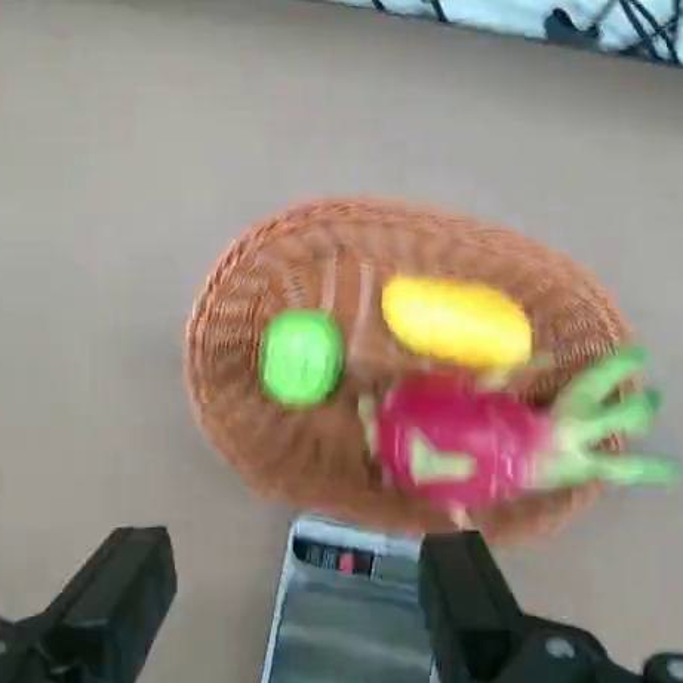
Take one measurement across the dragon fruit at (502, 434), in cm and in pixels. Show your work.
Actual span: about 20.8 cm
Edge pixels: (377, 456), (659, 407)
Span in the image = sqrt((659 - 377)^2 + (456 - 407)^2) = 286 px
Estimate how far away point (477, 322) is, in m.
0.426
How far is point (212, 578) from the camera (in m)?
0.519
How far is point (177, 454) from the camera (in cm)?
50.9
